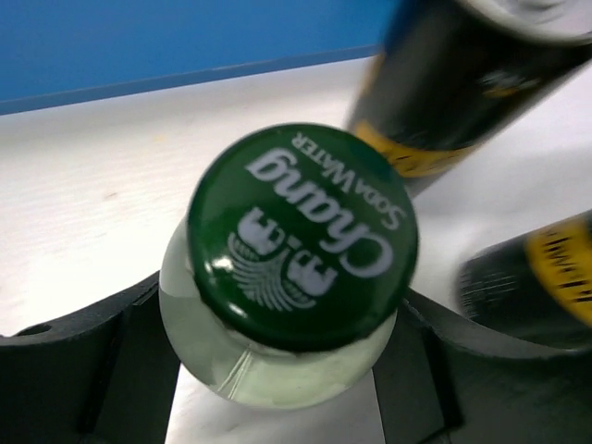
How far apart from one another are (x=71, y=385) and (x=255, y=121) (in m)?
0.18

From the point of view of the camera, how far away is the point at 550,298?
14.2 centimetres

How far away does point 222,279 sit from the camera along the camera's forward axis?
0.236 feet

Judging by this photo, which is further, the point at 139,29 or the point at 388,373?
the point at 139,29

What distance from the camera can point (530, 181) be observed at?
0.777ft

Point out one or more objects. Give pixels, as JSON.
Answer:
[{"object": "Chang soda water bottle", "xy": [301, 236]}]

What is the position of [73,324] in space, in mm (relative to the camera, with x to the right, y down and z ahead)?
(-49, 22, 79)

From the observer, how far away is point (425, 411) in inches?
3.14

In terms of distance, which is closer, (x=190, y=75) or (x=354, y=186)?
(x=354, y=186)

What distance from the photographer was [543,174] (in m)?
0.24

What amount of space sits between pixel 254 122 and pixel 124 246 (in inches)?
4.17

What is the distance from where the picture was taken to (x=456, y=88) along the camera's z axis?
9.8 cm

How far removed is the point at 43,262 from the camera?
193 millimetres

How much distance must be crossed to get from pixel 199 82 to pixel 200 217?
17.8 cm

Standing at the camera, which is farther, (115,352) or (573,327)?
(573,327)

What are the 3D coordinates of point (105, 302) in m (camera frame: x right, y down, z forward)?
(-0.051, 0.021, 0.097)

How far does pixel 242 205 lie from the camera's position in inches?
3.00

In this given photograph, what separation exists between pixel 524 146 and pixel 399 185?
209 mm
